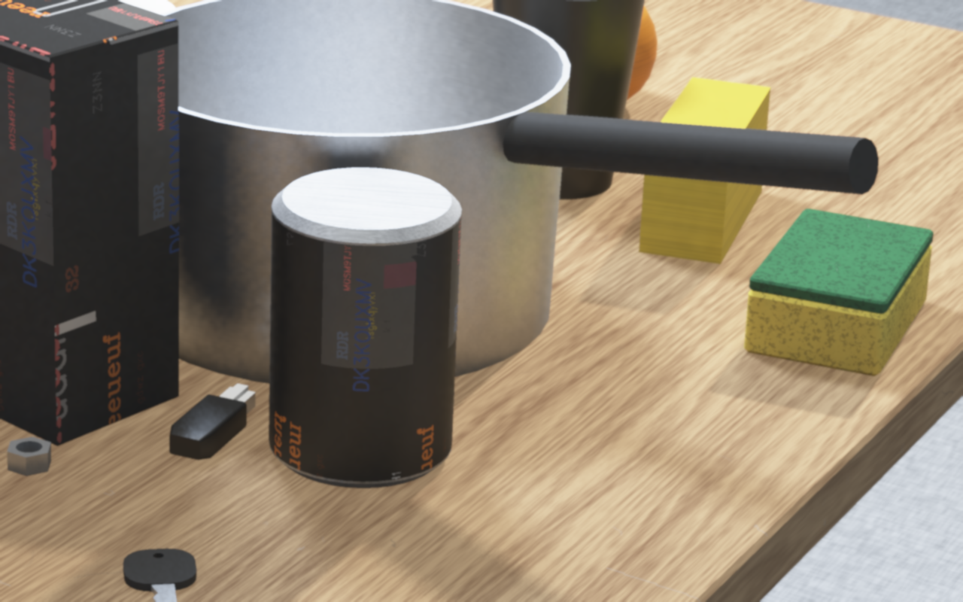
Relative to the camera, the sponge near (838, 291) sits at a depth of 1.25 m.
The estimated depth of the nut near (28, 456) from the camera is 1.13 m.
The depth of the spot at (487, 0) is 1.73 m.
